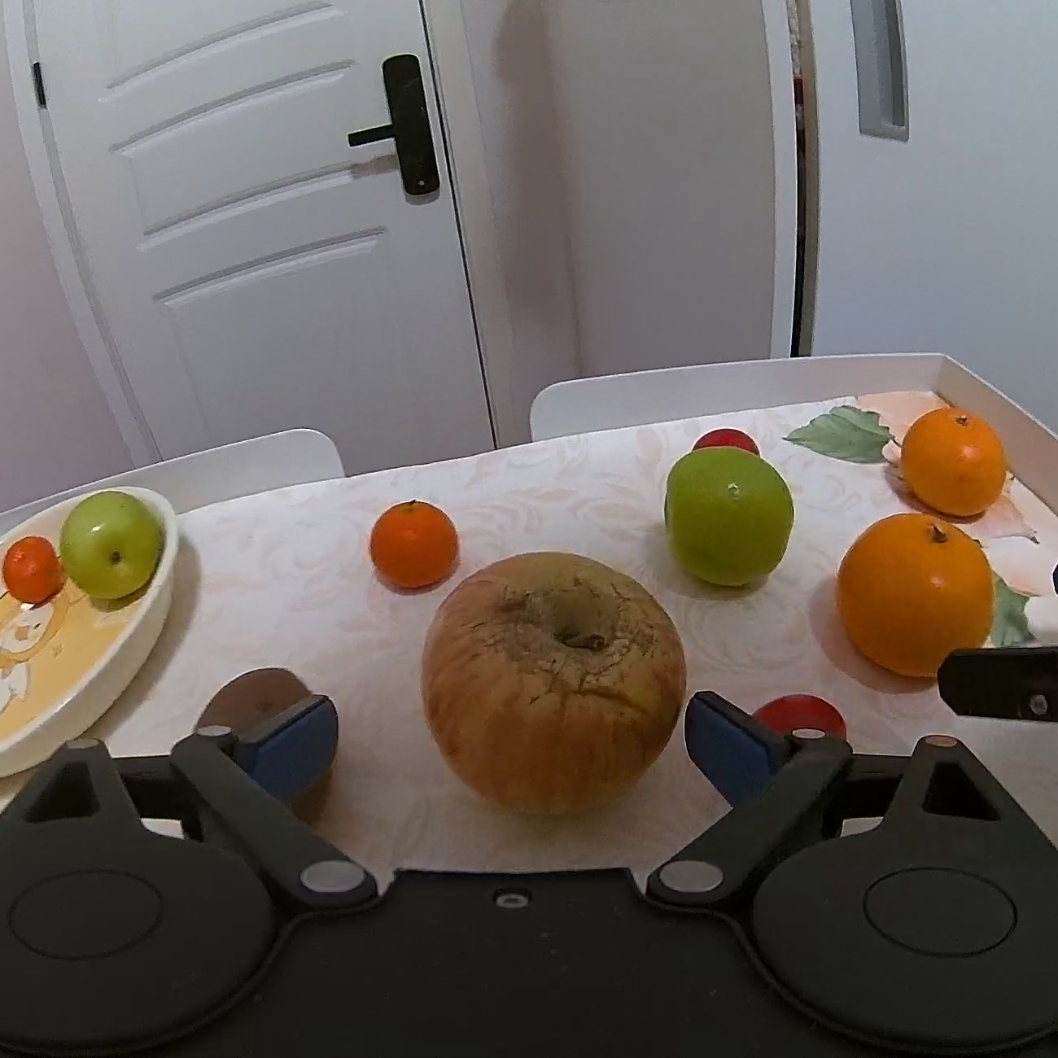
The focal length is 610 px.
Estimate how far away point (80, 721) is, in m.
0.189
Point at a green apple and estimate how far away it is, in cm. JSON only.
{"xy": [726, 501], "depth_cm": 20.4}
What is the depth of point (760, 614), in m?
0.218
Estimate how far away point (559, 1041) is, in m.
0.039
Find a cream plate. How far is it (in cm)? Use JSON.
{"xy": [25, 706], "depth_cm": 21.1}
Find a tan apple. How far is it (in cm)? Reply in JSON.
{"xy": [554, 677], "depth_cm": 13.3}
